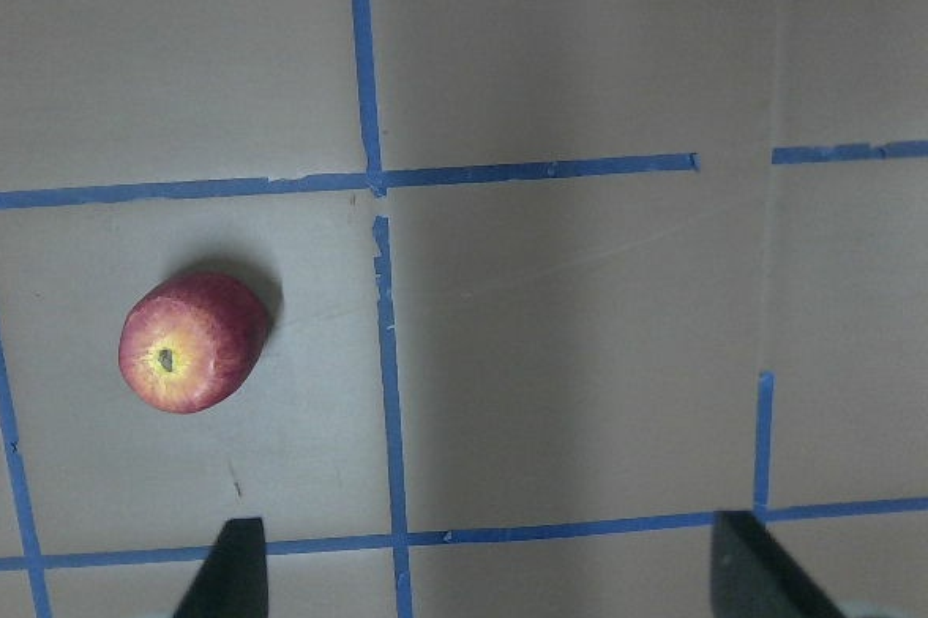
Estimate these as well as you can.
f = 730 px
Relative to the jaws, the side-to-side position of the dark maroon-red apple at (193, 335) is 137 mm left.
The approach depth from the fingertips to the dark maroon-red apple at (193, 335) is about 224 mm.
